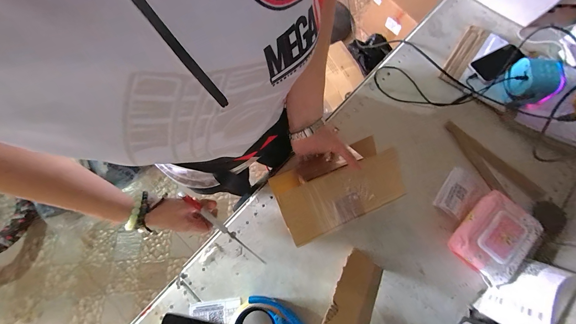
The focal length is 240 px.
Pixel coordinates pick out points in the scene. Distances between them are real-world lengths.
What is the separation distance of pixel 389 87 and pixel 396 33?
1085mm

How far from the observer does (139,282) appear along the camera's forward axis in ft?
3.97

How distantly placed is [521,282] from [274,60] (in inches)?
23.79

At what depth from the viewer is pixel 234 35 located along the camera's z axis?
16.1 cm

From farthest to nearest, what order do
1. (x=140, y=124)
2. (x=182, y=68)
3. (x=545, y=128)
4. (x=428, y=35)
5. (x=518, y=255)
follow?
(x=428, y=35)
(x=545, y=128)
(x=518, y=255)
(x=140, y=124)
(x=182, y=68)

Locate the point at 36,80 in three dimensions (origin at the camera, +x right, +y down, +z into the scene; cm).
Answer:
(-13.7, -4.4, 13.4)

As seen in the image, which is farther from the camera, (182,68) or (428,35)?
(428,35)

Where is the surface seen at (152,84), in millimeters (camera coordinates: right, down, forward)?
(-89, -51, 160)

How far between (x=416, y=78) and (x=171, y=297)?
30.44 inches

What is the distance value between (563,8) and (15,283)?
2453mm

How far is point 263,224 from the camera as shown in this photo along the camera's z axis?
1.759 feet

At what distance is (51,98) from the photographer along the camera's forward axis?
0.477 feet

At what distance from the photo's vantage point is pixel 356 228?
1.761 feet

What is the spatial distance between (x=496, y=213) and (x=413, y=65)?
16.21 inches

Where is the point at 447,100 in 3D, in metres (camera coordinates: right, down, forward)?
(0.405, -0.157, 0.623)

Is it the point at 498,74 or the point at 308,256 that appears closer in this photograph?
the point at 308,256

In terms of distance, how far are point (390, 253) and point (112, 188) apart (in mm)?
533

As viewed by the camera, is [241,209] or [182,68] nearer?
[182,68]

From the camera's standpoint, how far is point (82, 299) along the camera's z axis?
117.5cm

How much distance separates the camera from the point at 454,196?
20.50 inches

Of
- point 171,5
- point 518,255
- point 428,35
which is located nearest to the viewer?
point 171,5

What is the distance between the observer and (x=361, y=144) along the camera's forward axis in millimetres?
519

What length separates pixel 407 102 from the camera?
637 millimetres
